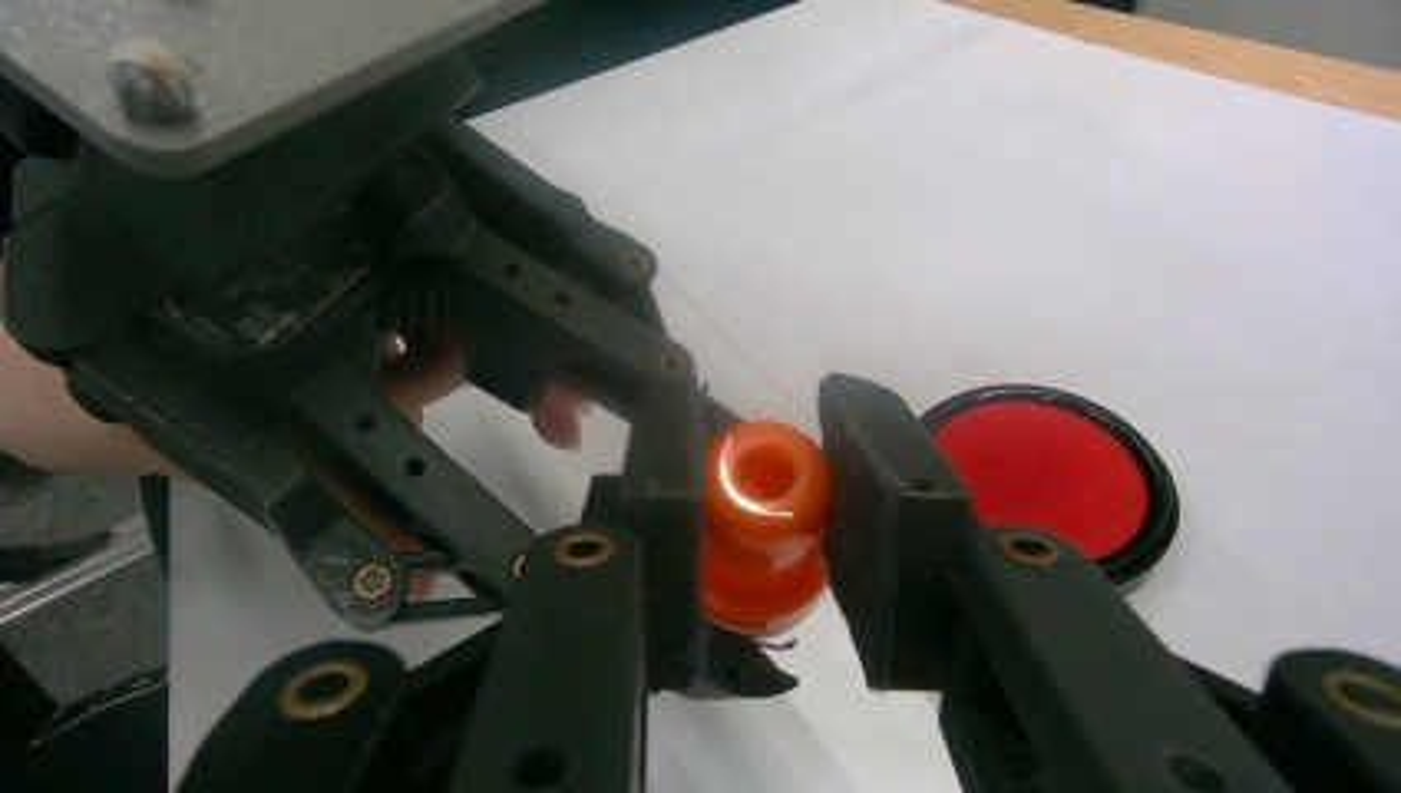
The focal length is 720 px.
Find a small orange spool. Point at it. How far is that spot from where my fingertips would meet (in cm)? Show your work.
Where the fingertips would meet: pixel (756, 437), depth: about 11.2 cm
Small orange spool: pixel (764, 467), depth: about 9.4 cm
Forward = object depth - fingertip depth = 9.4 - 11.2 = -1.8 cm
Right of the fingertips: about 0.0 cm
Down from the fingertips: about 0.3 cm
Straight-line distance = sqrt(forward^2 + right^2 + down^2) = sqrt((-1.8)^2 + 0.0^2 + 0.3^2) = 1.8 cm
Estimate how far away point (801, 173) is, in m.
0.347
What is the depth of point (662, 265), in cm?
30.9
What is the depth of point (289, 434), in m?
0.108
